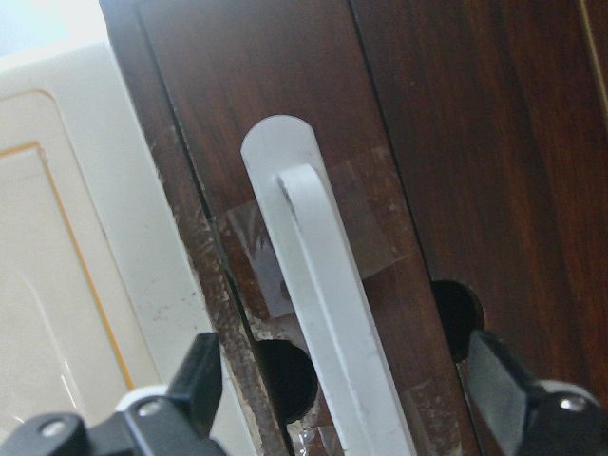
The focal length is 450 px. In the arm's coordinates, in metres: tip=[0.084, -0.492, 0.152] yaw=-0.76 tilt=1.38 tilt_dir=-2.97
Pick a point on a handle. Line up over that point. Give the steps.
Handle: at (281, 156)
Where the gripper would land: (368, 325)
Gap right in the picture ≈ -0.068 m
Gap up in the picture ≈ 0.018 m
Picture right, in the arm's axes = (cos(yaw), sin(yaw)) = (cos(-0.76), sin(-0.76)) = (0.725, -0.689)
Picture up, in the arm's axes = (-sin(yaw), cos(yaw)) = (0.689, 0.725)
Move = gap right × picture right + gap up × picture up = -0.068 × (0.725, -0.689) + 0.018 × (0.689, 0.725) = (-0.037, 0.060) m
Goal = tip + move = (0.084, -0.492) + (-0.037, 0.060) = (0.047, -0.432) m
Length of the move = √((-0.037)² + 0.060²) = 0.070 m
Lined up already (within 0.02 m)? 0.070 ≥ 0.02, so no
